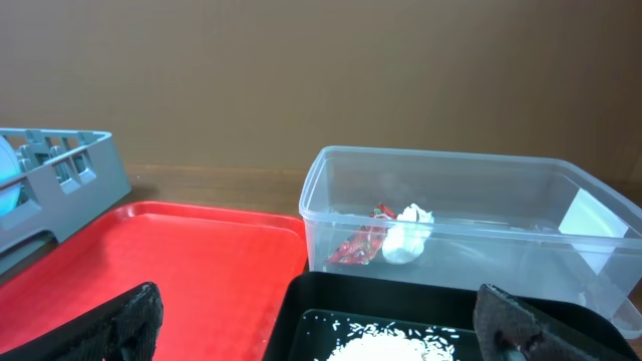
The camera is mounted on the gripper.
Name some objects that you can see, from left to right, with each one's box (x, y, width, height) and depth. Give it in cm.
red tray: [0, 203, 307, 158]; 36.6 cm
gray dish rack: [0, 128, 130, 146]; 45.0 cm
black tray: [264, 272, 375, 89]; 30.3 cm
clear plastic bin: [299, 146, 343, 192]; 43.4 cm
red plastic packet: [327, 204, 69, 61]; 29.9 cm

